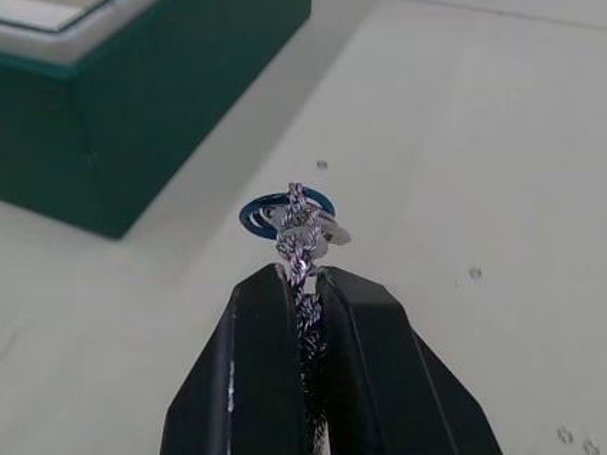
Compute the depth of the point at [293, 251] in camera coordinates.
10.3 centimetres
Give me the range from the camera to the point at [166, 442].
6.3 centimetres
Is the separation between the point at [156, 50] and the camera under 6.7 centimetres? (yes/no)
no
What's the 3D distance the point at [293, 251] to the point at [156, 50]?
9.0 centimetres
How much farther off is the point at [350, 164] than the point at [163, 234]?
2.6 centimetres
